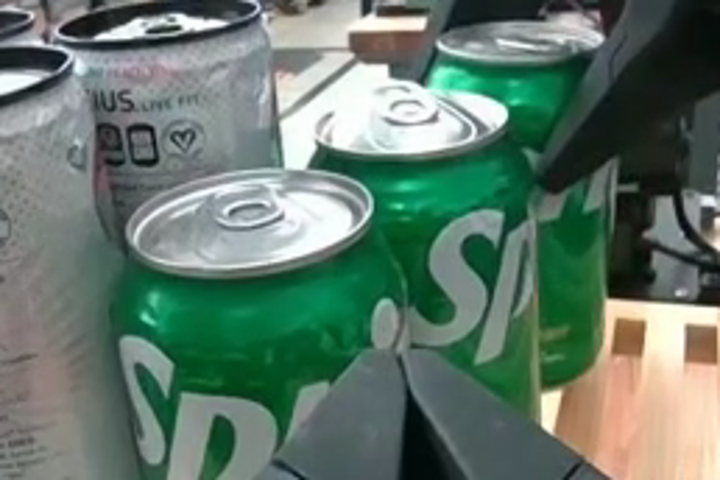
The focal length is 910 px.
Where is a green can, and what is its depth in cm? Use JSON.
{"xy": [417, 143], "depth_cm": 22.5}
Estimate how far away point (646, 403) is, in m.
0.33
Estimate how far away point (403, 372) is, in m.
0.10
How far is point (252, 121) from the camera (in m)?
0.23
